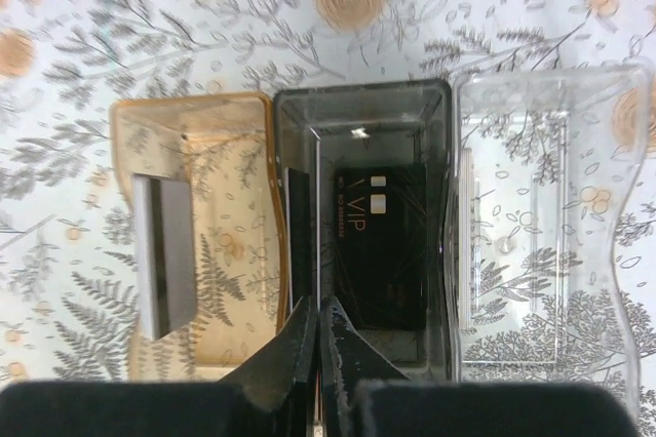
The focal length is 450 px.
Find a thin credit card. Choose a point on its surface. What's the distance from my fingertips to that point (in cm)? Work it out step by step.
Where the fingertips would meet: at (319, 306), depth ≈ 14.9 cm
Thin credit card: at (379, 231), depth ≈ 26.1 cm
Forward = object depth - fingertip depth = 26.1 - 14.9 = 11.2 cm
Right of the fingertips ≈ 3.5 cm
Down from the fingertips ≈ -3.0 cm
Straight-line distance = √(forward² + right² + down²) = √(11.2² + 3.5² + (-3.0)²) = 12.1 cm
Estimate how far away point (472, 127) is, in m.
0.254
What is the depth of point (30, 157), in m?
0.292
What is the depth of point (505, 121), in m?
0.251
